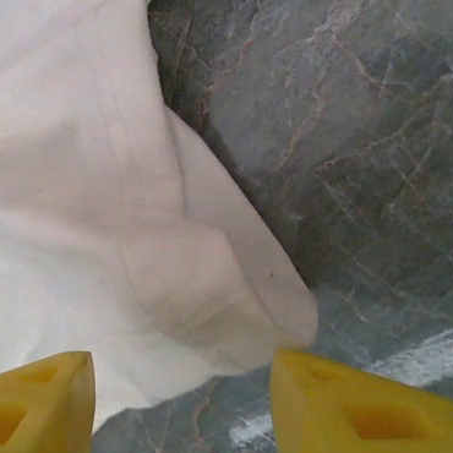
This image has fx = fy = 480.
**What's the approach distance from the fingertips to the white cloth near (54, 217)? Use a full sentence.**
Counting only the direction the gripper points, the white cloth near (54, 217) is ahead of the jaw tips by 5.8 centimeters.

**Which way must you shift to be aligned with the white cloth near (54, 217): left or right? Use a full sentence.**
To bring the tool in line with the white cloth near (54, 217), nudge it left.

